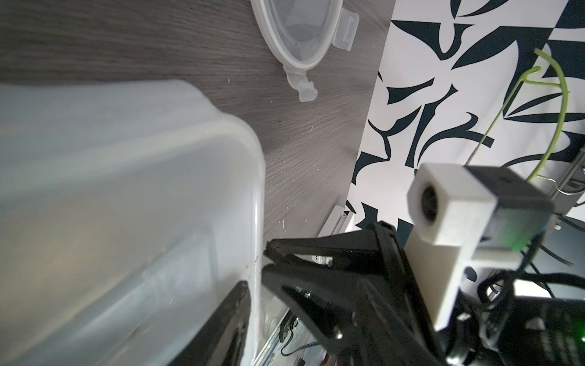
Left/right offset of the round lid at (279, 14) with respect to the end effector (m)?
0.014 meters left.
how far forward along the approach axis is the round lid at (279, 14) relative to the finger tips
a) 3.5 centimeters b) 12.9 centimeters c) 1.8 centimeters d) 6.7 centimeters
b) 12.9 centimeters
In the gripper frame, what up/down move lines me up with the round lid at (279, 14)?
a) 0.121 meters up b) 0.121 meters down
a) 0.121 meters up
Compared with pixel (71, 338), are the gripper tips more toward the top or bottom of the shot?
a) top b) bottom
a) top
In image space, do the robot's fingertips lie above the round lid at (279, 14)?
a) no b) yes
a) no
